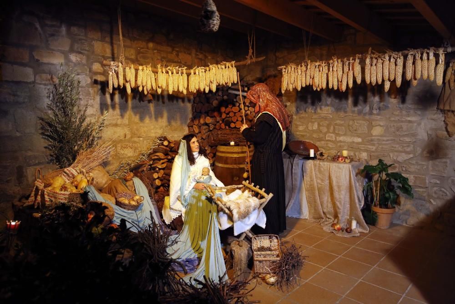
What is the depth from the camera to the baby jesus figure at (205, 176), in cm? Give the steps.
Opposite edges: (195, 178), (212, 178)
Actual size across the view ~ 21.3 cm
Size in pixels = 212 - 195 = 17 px
Focal length ~ 320 px
Depth = focal length * actual size / size in pixels = 320 * 21.3 / 17 = 400.9 cm
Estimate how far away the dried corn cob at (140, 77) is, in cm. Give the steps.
Opposite edges: (140, 66), (139, 91)
Actual size across the view ~ 32.7 cm
Size in pixels = sqrt((140 - 139)**2 + (91 - 66)**2) = 25 px
Depth = focal length * actual size / size in pixels = 320 * 32.7 / 25 = 418.6 cm
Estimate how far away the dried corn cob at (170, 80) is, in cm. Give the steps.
Opposite edges: (169, 66), (170, 94)
Actual size across the view ~ 37.4 cm
Size in pixels = sqrt((170 - 169)**2 + (94 - 66)**2) = 28 px
Depth = focal length * actual size / size in pixels = 320 * 37.4 / 28 = 427.4 cm
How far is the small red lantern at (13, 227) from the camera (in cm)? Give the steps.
Opposite edges: (6, 223), (20, 223)
Actual size across the view ~ 13.0 cm
Size in pixels = 20 - 6 = 14 px
Depth = focal length * actual size / size in pixels = 320 * 13.0 / 14 = 297.1 cm
